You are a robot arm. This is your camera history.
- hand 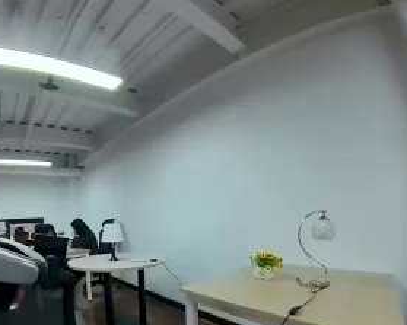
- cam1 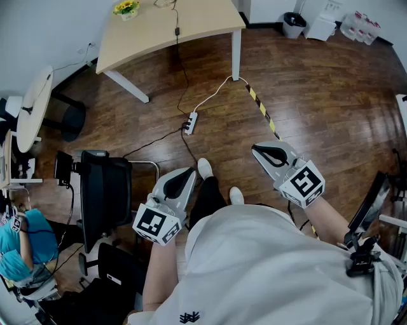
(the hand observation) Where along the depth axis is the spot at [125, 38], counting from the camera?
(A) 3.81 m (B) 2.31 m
(B) 2.31 m
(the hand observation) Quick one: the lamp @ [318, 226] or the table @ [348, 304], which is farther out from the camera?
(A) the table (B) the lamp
(B) the lamp
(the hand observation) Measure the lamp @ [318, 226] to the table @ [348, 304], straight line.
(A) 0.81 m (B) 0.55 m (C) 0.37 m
(A) 0.81 m
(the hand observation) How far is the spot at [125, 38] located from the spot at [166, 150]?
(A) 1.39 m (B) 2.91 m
(A) 1.39 m
